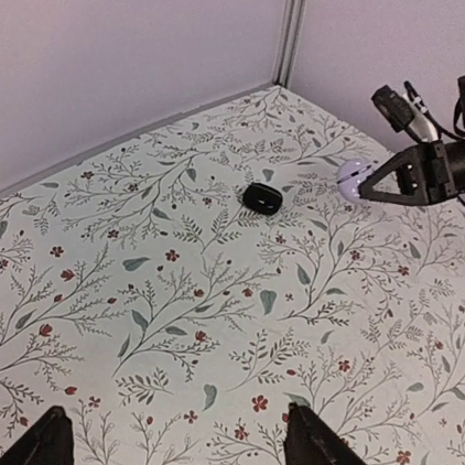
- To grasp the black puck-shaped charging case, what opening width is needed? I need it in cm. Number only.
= 5.4
